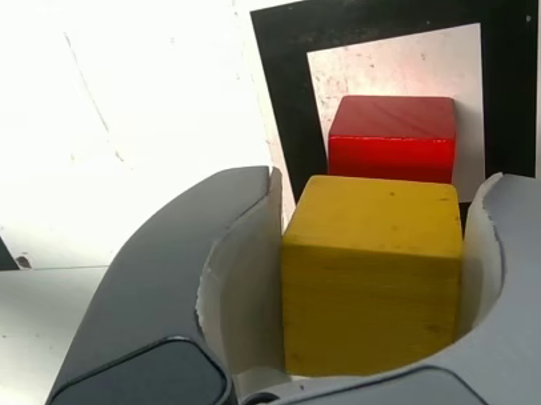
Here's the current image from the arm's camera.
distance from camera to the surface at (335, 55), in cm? approximately 19.5 cm
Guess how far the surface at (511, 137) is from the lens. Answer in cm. approximately 19.4 cm
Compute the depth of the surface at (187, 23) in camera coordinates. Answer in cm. approximately 20.2 cm
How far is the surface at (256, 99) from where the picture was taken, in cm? approximately 21.1 cm
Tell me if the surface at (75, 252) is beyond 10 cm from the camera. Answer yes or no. yes
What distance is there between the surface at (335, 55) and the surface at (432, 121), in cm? approximately 4.6 cm
